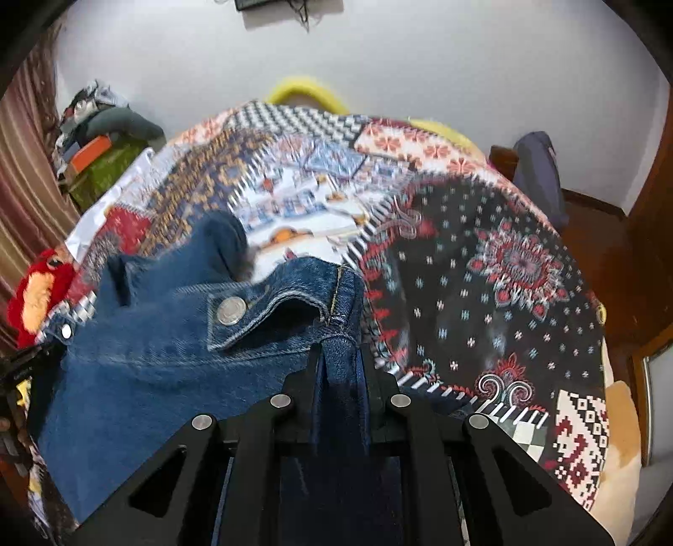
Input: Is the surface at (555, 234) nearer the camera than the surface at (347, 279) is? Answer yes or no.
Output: no
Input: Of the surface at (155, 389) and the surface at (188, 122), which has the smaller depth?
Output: the surface at (155, 389)
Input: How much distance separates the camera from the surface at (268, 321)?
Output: 11.8 centimeters
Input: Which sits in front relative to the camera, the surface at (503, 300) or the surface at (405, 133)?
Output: the surface at (503, 300)
